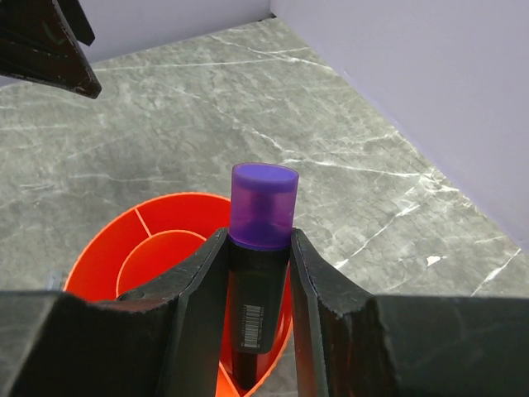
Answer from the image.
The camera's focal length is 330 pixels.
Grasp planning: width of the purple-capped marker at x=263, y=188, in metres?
0.025 m
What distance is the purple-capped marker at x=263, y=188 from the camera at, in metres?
0.123 m
